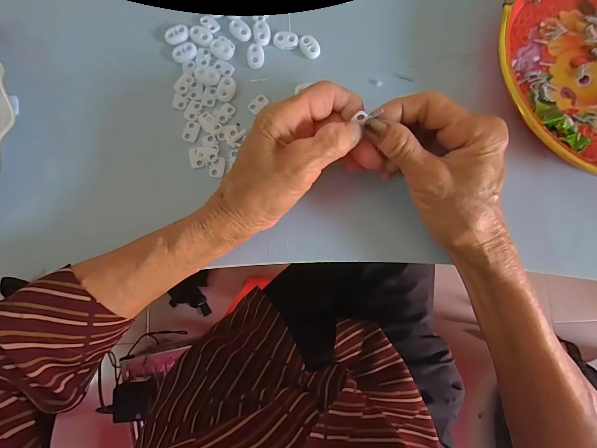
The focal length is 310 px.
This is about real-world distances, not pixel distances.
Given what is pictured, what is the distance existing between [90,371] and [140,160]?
9.68 inches

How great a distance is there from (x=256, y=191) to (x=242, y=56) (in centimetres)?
15.5

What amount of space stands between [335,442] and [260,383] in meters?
0.098

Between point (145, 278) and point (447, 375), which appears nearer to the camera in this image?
point (145, 278)

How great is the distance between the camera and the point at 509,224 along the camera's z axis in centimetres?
40.8

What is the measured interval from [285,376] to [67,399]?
0.189 meters

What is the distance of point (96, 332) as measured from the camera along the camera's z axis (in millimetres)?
218

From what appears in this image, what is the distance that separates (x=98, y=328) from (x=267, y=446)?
0.513ft

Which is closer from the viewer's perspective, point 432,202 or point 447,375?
point 432,202

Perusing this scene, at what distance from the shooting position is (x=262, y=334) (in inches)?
14.50

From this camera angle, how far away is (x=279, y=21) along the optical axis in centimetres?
28.3

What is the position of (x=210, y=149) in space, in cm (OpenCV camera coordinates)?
(-7.5, -6.4, 26.5)

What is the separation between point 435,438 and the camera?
1.084ft

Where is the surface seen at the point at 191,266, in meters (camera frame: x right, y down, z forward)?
(-0.077, 0.031, 0.224)

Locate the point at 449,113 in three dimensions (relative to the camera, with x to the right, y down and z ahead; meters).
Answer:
(0.096, -0.070, 0.197)

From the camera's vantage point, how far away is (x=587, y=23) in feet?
0.861

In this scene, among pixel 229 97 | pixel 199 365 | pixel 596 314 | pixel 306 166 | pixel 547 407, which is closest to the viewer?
pixel 306 166

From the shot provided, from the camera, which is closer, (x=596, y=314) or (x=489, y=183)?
(x=489, y=183)

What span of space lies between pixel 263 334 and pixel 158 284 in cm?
18.1

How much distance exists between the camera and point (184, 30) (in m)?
0.276

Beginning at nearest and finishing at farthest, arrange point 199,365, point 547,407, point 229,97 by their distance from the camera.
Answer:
1. point 547,407
2. point 229,97
3. point 199,365

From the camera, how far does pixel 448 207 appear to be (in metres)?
0.197

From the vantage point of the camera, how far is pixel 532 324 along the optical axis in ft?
0.677
